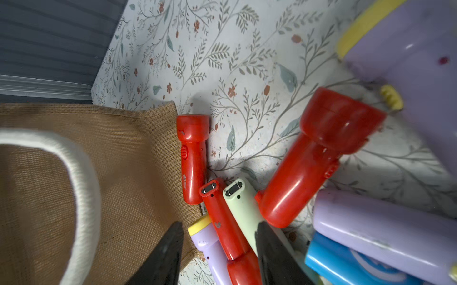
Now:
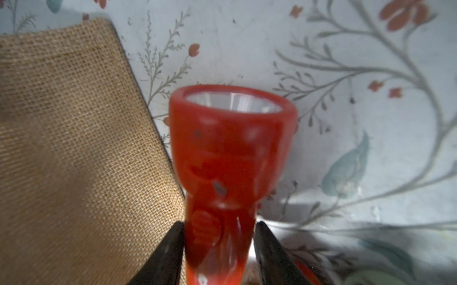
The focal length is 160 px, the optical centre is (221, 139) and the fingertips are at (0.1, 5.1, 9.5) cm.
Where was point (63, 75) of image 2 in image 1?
[158, 120]
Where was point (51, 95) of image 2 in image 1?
[154, 126]
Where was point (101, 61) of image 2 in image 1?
[169, 115]
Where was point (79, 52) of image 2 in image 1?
[164, 113]
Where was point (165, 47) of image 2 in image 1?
[184, 104]
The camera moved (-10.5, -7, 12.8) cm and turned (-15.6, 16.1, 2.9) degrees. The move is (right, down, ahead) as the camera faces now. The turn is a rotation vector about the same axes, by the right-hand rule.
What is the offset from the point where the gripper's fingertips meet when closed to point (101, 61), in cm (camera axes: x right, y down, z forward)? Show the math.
Same point in image 1: (169, 115)
Lens distortion: small
Without the rotation = (169, 115) rotated by (15.6, -16.1, -2.9) degrees = (102, 64)
Parallax in y = 64 − 61 = 3 px, too small to triangulate
Depth by eye ≈ 10.0 cm
Right of the camera ≈ -7.5 cm
Down from the camera ≈ -4.5 cm
From the fingertips = (right, down, depth) − fingertips = (-7.5, -4.5, 10.0) − (0.1, 5.1, 9.5) = (-7.6, -9.6, 0.5) cm
Between the fingers? no
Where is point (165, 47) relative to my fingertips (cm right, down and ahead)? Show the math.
Same point in image 1: (184, 104)
Lens distortion: small
Without the rotation = (184, 104) rotated by (15.6, -16.1, -2.9) degrees = (120, 50)
Parallax in x = 120 − 165 = -45 px
Pixels from centre = 120 − 221 = -101 px
Depth = (focal length × move right − pixels from centre × move ahead) / parallax = (160 × (-10.5) − (-101) × 12.8) / (-45) = (-1680 − (-1292.8)) / (-45) = -387.2 / (-45) = 8.6 cm
Right of the camera ≈ -3.0 cm
Down from the camera ≈ -4.7 cm
From the fingertips = (right, down, depth) − fingertips = (-3.0, -4.7, 8.6) − (0.1, 5.1, 9.5) = (-3.1, -9.8, -0.9) cm
Between the fingers? no
